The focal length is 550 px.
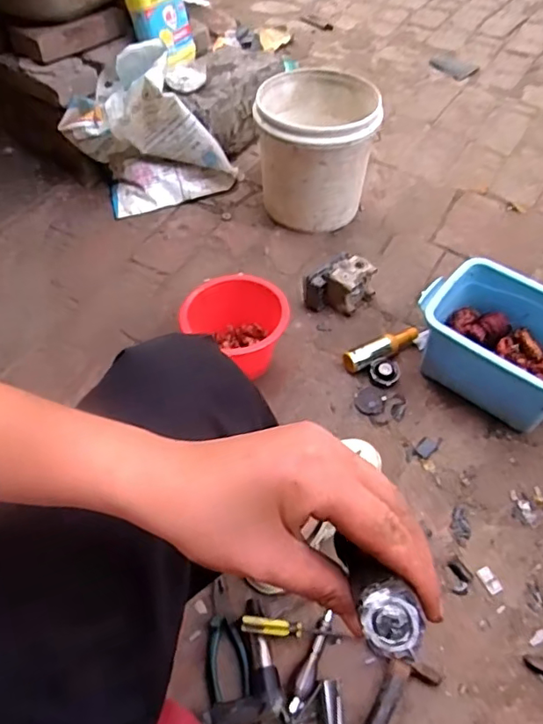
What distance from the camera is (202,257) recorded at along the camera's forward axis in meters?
1.195

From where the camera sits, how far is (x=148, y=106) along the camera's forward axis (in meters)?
1.138

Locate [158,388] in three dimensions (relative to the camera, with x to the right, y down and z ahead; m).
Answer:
(-0.089, 0.021, 0.431)

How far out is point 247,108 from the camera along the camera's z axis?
1.309m

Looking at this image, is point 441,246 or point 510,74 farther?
point 510,74

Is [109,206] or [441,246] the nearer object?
[441,246]

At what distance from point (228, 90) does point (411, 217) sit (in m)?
0.511

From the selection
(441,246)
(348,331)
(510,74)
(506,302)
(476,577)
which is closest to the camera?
(476,577)

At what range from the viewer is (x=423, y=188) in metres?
1.291

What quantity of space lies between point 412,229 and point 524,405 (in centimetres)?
50.7

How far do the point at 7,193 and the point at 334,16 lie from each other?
119.0 cm

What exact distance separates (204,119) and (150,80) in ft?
0.491

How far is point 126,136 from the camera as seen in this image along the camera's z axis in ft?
3.915

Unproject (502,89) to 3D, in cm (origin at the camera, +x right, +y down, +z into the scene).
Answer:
(63.6, -75.2, 151.3)

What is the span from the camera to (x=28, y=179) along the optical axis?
1341 mm

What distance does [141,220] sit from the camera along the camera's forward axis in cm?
126.8

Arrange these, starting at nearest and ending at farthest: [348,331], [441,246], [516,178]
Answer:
1. [348,331]
2. [441,246]
3. [516,178]

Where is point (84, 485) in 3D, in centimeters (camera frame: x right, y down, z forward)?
(-8.6, 5.7, 25.2)

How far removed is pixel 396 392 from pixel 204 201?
655mm

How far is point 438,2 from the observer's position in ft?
5.821

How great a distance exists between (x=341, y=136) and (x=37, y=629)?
92.8cm

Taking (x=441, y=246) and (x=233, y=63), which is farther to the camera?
(x=233, y=63)

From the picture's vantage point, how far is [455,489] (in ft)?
2.803
